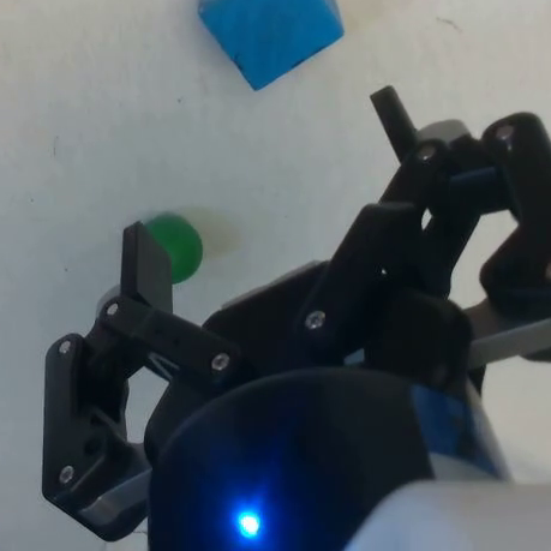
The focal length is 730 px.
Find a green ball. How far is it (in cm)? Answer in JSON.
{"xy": [169, 229], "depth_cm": 45.0}
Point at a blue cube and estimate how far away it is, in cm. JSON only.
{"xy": [271, 22], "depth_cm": 33.1}
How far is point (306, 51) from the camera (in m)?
0.340
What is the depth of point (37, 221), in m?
0.481
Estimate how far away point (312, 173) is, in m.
0.445
